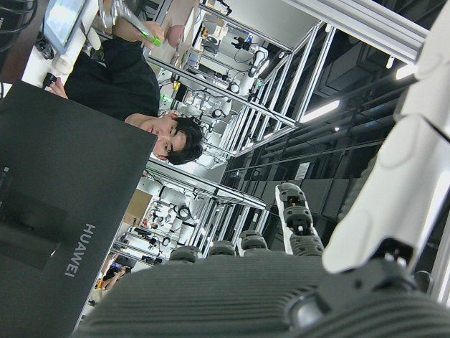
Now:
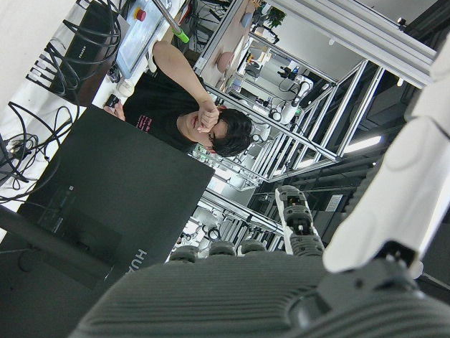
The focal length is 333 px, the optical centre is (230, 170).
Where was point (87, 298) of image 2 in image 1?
[38, 280]
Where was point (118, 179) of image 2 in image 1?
[56, 155]
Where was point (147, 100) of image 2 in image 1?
[92, 78]
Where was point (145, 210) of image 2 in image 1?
[88, 184]
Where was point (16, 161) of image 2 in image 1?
out of view
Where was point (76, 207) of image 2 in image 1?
[14, 188]
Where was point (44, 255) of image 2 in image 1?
out of view
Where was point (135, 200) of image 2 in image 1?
[76, 175]
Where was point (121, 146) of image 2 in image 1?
[55, 120]
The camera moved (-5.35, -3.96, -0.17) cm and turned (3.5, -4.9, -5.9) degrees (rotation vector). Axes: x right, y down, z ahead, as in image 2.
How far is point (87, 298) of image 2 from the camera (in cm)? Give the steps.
In image 1: (38, 280)
Lens distortion: small
Corrected for the turn = (38, 280) rotated by (-3.5, 4.9, 5.9) degrees = (60, 279)
Disparity in x = 60 − 87 = -27 px
Pixels from centre = 60 − 230 = -170 px
Depth = (focal length × move right − pixels from centre × move ahead) ÷ disparity = (333 × (-5.35) − (-170) × (-0.17)) ÷ (-27) = (-1781.55 − 28.9) ÷ (-27) = -1810.45 ÷ (-27) = 67.1 cm
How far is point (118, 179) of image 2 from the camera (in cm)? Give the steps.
In image 1: (56, 155)
Lens distortion: small
Corrected for the turn = (56, 155) rotated by (-3.5, 4.9, 5.9) degrees = (92, 160)
Disparity in x = 92 − 118 = -26 px
Pixels from centre = 92 − 230 = -138 px
Depth = (focal length × move right − pixels from centre × move ahead) ÷ disparity = (333 × (-5.35) − (-138) × (-0.17)) ÷ (-26) = (-1781.55 − 23.46) ÷ (-26) = -1805.01 ÷ (-26) = 69.4 cm
